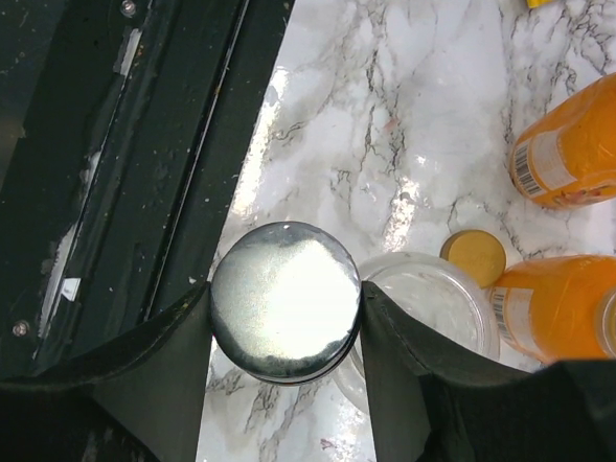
Input: Is the point at (504, 299) nearer the camera than the point at (373, 129), or is it the reverse?
Output: The point at (504, 299)
Input: From this vantage point, how far off is the point at (236, 191)?
Output: Approx. 286 millimeters
Input: Camera-to-point at (144, 308) range?
Output: Approx. 286 millimeters
Input: In three-dimensional space, how far apart are the point at (576, 123) and the point at (144, 308)?
Output: Approx. 285 millimeters
Input: I want to know how far the point at (527, 350) is from the camera.
Output: Approx. 231 millimeters
